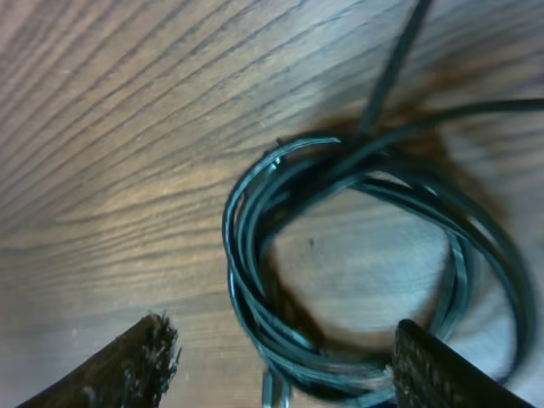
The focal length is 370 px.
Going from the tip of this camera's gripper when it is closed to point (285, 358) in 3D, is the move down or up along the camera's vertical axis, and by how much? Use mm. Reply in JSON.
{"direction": "down", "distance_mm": 48}

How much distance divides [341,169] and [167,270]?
0.421 feet

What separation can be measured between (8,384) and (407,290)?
15.88 inches

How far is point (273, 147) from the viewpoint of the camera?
16.2cm

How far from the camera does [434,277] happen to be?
16.0cm

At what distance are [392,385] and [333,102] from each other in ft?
0.480

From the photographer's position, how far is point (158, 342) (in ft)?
0.271

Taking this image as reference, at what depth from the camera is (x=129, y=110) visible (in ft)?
0.592

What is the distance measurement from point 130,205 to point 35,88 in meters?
0.077

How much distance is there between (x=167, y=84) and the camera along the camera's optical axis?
0.167 meters

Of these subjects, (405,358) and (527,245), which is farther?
(527,245)

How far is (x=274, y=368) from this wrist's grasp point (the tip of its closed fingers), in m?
0.128

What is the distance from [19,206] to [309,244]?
7.64 inches

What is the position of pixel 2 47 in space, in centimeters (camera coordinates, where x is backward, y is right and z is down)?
(-19.2, -13.8, -8.0)

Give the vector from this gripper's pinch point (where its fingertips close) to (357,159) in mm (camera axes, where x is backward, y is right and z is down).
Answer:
(-44, 29, -51)

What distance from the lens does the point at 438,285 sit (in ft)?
0.528

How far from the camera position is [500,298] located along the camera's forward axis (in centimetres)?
15.3

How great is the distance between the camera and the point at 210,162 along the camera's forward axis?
177mm

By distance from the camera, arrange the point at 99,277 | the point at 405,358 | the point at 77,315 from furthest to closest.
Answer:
the point at 77,315 > the point at 99,277 > the point at 405,358

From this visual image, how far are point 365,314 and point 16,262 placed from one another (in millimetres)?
249

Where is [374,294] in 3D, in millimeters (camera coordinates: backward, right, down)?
(-175, 50, 43)

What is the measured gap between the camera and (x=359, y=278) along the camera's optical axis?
17.4 cm

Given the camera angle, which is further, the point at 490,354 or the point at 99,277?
the point at 99,277

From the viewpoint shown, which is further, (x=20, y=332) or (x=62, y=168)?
(x=20, y=332)

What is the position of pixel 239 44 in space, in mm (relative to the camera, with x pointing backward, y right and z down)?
(-148, -13, -64)

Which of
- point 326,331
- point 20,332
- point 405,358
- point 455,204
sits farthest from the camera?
point 20,332

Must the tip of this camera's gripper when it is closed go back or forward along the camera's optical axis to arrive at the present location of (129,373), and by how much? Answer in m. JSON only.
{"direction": "back", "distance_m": 0.025}
